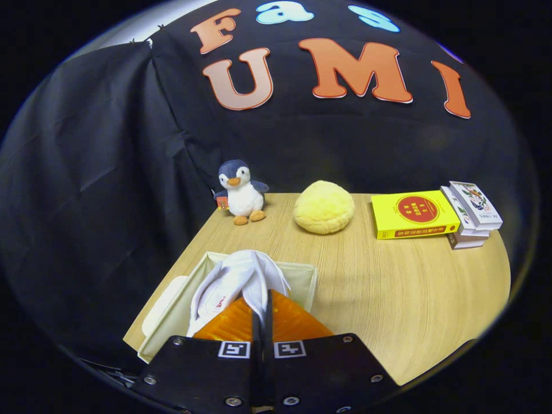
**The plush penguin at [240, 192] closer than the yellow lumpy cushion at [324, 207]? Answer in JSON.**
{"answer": false}

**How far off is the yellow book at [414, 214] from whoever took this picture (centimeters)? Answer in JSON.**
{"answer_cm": 42.7}

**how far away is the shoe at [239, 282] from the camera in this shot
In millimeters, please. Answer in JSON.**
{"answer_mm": 137}

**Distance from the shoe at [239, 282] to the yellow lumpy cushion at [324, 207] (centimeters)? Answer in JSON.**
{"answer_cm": 35.9}

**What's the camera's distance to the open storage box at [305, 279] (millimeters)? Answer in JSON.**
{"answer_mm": 237}

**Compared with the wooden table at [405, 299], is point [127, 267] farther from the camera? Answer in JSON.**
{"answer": true}

